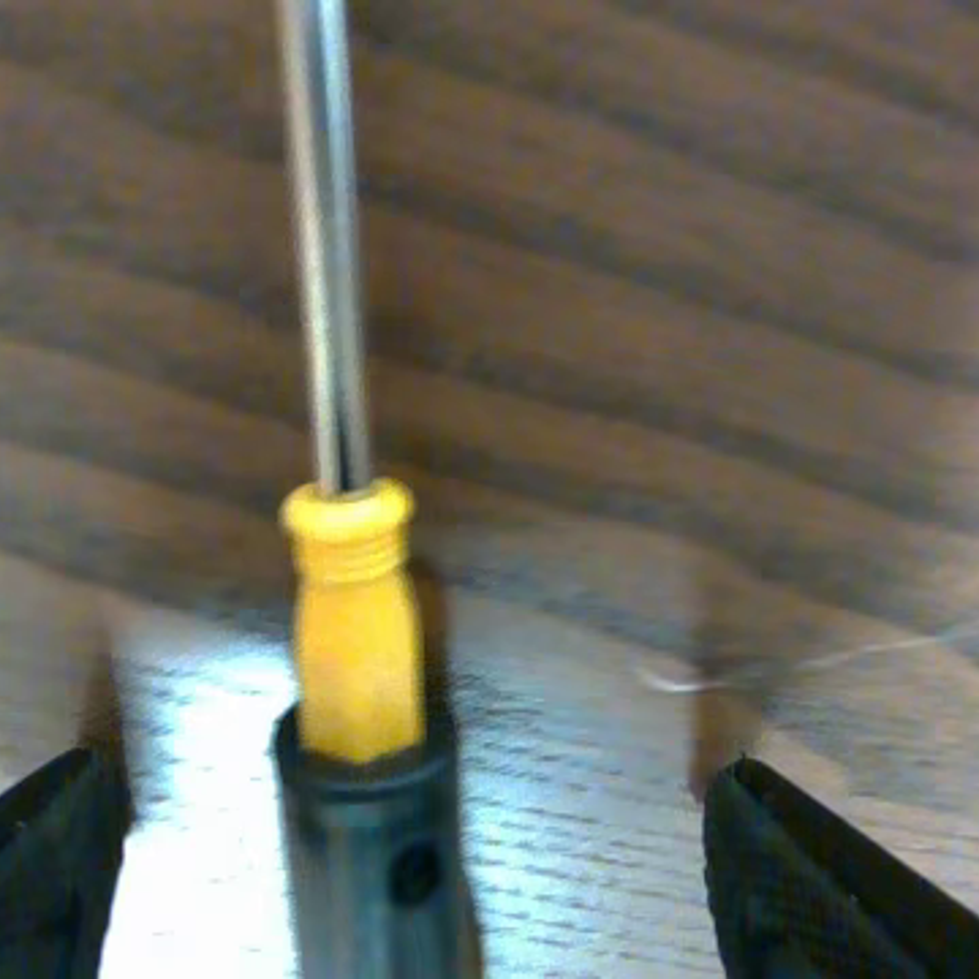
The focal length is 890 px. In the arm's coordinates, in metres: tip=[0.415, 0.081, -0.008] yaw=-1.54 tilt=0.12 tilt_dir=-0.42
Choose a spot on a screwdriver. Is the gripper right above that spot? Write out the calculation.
Screwdriver: at (363, 735)
Going straight down, the gripper lands at: (412, 802)
Offset right in the image ≈ -0.005 m
Offset up in the image ≈ 0.016 m
Image right, in the arm's axes = (cos(yaw), sin(yaw)) = (cos(-1.54), sin(-1.54)) = (0.031, -1.000)
Image up, in the arm's axes = (-sin(yaw), cos(yaw)) = (1.000, 0.031)
Move = offset right × image right + offset up × image up = -0.005 × (0.031, -1.000) + 0.016 × (1.000, 0.031) = (0.016, 0.005) m
Target = tip + move = (0.415, 0.081) + (0.016, 0.005) = (0.431, 0.086) m
Length of the move = √(0.016² + 0.005²) = 0.017 m
Lined up (within 0.02 m)? 0.017 < 0.02, so yes
